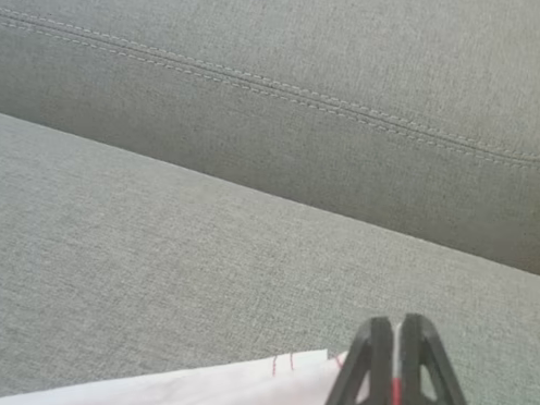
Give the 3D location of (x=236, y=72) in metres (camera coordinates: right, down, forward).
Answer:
(-0.019, -0.084, 0.384)

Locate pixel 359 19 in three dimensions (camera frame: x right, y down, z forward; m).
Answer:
(0.065, -0.129, 0.399)

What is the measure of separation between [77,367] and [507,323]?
6.27 inches

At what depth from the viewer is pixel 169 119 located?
401mm

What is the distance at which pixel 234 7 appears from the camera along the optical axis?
1.343 feet

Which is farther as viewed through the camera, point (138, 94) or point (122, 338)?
point (138, 94)

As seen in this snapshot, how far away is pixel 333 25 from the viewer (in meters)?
0.395

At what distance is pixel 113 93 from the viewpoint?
1.343 feet

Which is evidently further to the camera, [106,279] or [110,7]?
[110,7]

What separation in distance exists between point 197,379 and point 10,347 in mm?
65

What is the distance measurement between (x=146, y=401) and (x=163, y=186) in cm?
12.0

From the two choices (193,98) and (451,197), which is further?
(193,98)

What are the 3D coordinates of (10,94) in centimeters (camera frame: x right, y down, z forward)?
(-17.6, -7.2, 43.3)

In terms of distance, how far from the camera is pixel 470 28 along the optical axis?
401 mm

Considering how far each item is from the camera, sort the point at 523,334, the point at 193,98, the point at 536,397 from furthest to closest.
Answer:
the point at 193,98 > the point at 523,334 > the point at 536,397

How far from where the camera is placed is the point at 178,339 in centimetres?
19.3

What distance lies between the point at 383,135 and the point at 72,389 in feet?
0.828

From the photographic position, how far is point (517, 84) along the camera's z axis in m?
0.368

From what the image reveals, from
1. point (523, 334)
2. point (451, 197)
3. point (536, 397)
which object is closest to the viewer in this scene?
point (536, 397)

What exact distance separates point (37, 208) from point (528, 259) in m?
0.302

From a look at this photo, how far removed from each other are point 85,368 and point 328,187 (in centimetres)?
22.7

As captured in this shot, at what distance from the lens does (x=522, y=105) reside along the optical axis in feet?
1.177

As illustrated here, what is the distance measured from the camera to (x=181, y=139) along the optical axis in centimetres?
40.2
